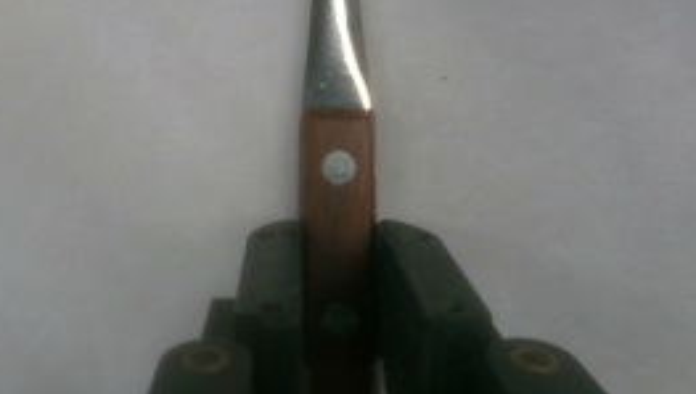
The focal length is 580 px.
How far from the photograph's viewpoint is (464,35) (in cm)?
11.4

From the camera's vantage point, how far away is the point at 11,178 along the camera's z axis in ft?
0.350

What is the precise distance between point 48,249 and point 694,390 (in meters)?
0.128

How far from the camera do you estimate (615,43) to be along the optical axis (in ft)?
0.381

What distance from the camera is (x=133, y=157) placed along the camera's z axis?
4.28 inches

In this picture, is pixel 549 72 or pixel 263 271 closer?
pixel 263 271

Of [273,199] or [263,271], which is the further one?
[273,199]

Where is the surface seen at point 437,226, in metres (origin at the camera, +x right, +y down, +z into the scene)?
(0.017, 0.006, 0.113)

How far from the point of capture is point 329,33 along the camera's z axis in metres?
0.099

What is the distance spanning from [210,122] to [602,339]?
86 mm

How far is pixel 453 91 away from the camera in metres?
0.114

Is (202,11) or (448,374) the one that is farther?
(202,11)

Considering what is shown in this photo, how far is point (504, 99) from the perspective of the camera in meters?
0.114

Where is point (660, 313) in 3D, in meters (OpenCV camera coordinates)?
(0.059, 0.023, 0.116)

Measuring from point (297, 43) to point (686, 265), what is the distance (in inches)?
3.36

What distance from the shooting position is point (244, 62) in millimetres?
111

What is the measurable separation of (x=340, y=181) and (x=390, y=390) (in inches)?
1.24

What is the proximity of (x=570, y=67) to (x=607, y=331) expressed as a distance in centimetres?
5.1

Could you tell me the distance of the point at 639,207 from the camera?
0.380 ft

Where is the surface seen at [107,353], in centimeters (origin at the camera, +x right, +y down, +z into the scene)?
(-4.7, 3.1, 10.7)
